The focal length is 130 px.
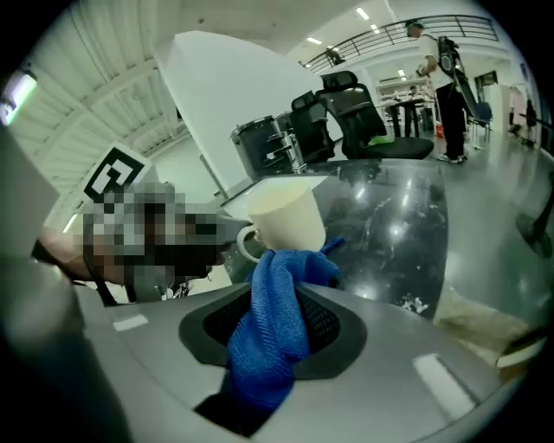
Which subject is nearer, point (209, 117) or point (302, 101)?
point (209, 117)

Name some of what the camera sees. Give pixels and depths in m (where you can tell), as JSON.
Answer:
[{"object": "handle", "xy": [247, 243]}, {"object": "blue cloth", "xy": [270, 323]}, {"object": "mug", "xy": [285, 217], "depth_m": 0.132}]

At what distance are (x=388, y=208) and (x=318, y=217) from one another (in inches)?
5.00

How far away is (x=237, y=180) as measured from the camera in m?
1.226

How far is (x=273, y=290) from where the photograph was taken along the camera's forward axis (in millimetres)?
84

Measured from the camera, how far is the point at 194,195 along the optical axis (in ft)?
11.826

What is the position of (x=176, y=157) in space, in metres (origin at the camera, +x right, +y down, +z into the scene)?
(-2.974, -1.843, 3.087)

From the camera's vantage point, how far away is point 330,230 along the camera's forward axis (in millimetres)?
196

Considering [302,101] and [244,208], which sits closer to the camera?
[244,208]

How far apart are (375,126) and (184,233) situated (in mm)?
1301

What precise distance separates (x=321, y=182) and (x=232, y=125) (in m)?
1.536

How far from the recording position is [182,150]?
123.81 inches

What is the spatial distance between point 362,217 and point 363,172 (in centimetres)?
18.7

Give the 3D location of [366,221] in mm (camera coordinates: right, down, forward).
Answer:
(135, 4, 175)

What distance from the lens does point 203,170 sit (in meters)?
3.628

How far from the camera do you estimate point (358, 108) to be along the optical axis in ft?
1.482

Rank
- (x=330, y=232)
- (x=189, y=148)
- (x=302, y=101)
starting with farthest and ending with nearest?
(x=189, y=148), (x=302, y=101), (x=330, y=232)

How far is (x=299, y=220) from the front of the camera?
13.8 centimetres
